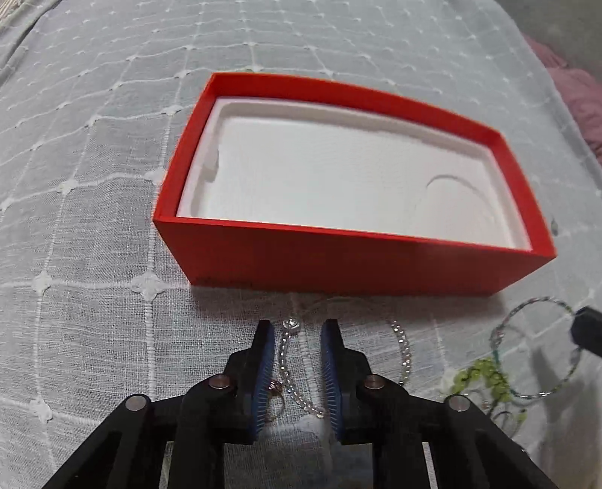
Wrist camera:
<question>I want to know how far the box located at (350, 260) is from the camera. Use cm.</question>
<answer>10.3cm</answer>
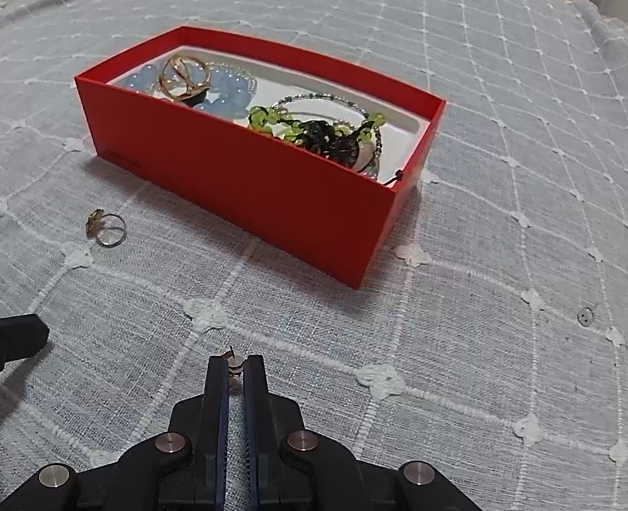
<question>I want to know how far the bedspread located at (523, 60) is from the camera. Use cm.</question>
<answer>49.8cm</answer>
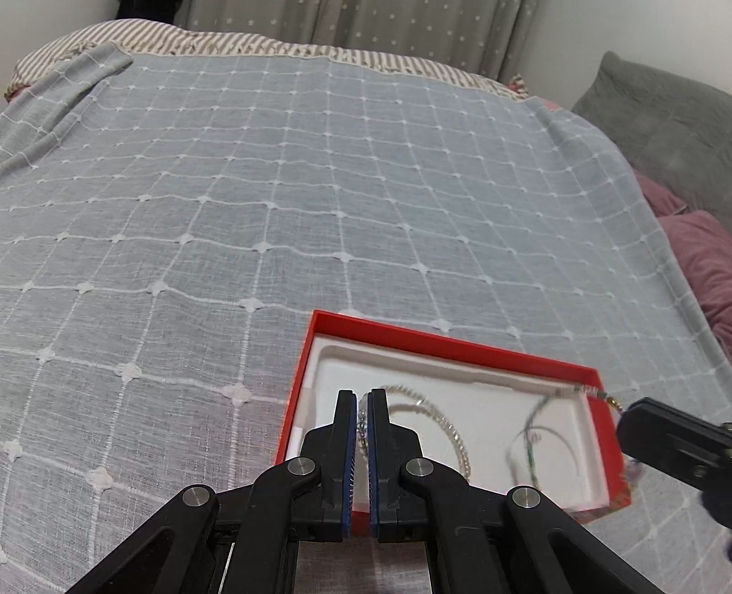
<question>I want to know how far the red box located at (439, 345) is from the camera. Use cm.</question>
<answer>17.6cm</answer>
